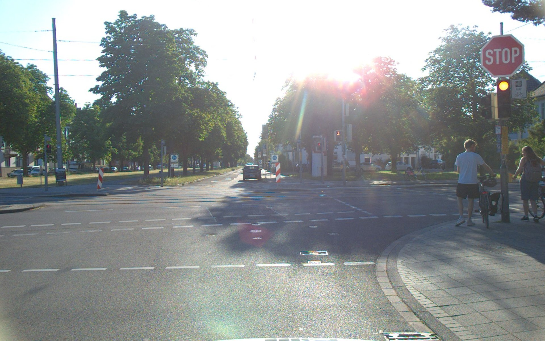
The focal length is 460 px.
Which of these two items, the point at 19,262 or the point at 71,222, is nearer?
the point at 19,262

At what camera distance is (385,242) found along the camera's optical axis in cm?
897

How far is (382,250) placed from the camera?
8.17 metres

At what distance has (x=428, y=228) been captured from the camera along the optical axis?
1069 cm

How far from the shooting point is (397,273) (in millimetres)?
6523

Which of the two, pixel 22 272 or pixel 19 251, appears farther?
pixel 19 251

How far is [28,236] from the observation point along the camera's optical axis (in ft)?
34.1

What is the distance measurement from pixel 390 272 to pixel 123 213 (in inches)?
385

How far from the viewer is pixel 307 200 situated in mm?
17092

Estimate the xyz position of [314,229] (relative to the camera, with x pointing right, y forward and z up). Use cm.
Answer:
(86, 1054, -134)

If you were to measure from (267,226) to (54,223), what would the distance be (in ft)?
19.4

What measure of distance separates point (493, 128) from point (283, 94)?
75.7ft

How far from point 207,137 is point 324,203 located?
52.5 metres

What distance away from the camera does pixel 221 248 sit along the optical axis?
335 inches

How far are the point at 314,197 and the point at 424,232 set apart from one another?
29.0ft

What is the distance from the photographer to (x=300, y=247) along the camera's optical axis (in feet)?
27.7

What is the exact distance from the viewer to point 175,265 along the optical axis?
713 centimetres

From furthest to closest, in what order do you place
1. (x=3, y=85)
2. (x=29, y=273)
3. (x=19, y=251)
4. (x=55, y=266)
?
(x=3, y=85) → (x=19, y=251) → (x=55, y=266) → (x=29, y=273)

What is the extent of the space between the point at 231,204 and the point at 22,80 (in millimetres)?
52073

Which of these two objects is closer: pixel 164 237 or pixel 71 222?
pixel 164 237

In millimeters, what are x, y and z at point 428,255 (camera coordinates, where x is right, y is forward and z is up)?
(2460, 7463, -1359)

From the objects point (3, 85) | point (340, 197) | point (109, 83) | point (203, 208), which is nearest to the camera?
point (203, 208)

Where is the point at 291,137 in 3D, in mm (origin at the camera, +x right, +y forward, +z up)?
(1655, 50636, 3178)
